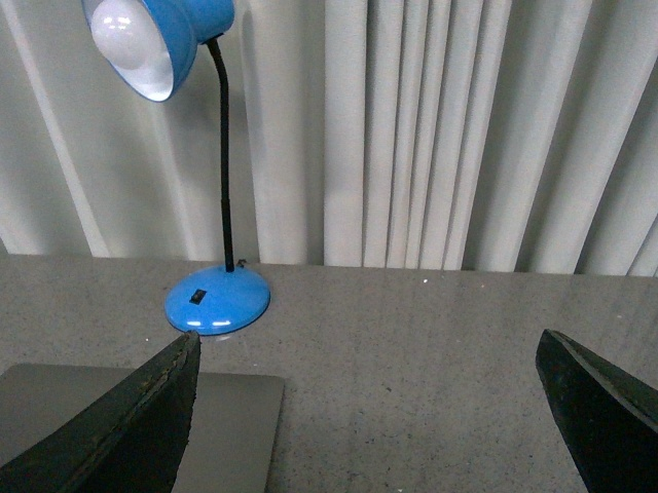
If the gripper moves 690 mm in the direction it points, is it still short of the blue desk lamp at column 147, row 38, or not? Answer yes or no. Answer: No
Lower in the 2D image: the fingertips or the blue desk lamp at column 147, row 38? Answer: The fingertips
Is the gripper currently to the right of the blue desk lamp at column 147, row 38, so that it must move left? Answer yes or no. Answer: Yes
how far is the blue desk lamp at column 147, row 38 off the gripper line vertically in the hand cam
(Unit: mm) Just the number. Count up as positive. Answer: +54
